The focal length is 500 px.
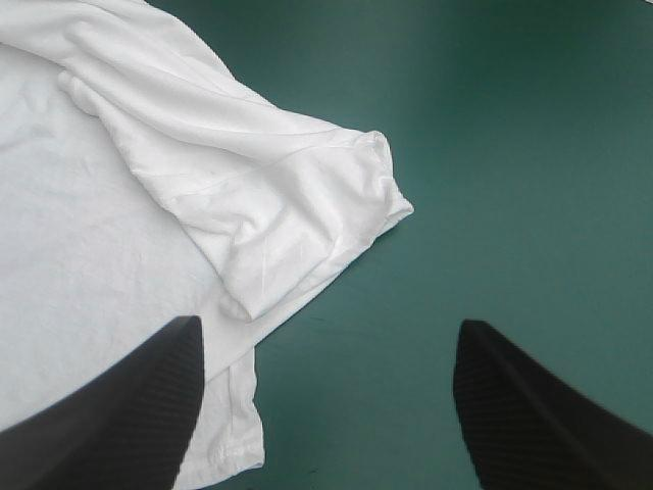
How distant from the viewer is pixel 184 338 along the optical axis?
0.346ft

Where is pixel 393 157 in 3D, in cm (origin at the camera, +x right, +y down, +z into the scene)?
(6.0, -5.6, 44.6)

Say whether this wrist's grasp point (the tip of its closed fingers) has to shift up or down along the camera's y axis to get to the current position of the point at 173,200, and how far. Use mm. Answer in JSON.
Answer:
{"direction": "up", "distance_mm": 49}

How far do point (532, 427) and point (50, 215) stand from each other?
394 mm

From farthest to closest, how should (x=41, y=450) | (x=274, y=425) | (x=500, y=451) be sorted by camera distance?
(x=274, y=425), (x=500, y=451), (x=41, y=450)

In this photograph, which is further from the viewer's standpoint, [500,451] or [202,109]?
[202,109]

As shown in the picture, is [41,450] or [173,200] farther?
[173,200]

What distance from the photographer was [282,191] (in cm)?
42.0

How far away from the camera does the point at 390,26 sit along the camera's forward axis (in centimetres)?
49.1

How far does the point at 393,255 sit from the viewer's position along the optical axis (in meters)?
0.416

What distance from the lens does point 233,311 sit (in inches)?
15.11

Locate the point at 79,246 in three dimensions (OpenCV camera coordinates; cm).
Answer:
(-18.7, 1.9, 38.5)

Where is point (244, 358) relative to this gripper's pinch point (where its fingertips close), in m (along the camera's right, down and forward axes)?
(-0.062, 0.070, 0.252)

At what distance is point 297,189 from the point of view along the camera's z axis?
1.382ft

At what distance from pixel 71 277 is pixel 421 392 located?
276 millimetres

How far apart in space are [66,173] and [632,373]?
0.479 meters

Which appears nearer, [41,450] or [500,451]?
[41,450]

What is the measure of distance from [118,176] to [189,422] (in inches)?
13.19

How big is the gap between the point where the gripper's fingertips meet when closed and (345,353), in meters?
0.273

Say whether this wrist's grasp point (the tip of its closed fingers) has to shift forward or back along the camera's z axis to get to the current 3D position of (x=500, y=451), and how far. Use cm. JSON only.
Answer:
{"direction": "back", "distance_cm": 2.6}

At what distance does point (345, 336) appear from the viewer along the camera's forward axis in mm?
390

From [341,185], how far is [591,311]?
0.763 feet

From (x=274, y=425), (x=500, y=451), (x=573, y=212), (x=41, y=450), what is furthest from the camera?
(x=573, y=212)

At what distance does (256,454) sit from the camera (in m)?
0.356

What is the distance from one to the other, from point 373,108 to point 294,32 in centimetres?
10.6

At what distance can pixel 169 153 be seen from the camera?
16.43 inches

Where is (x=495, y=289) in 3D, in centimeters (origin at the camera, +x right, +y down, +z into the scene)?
(14.0, 5.6, 41.8)
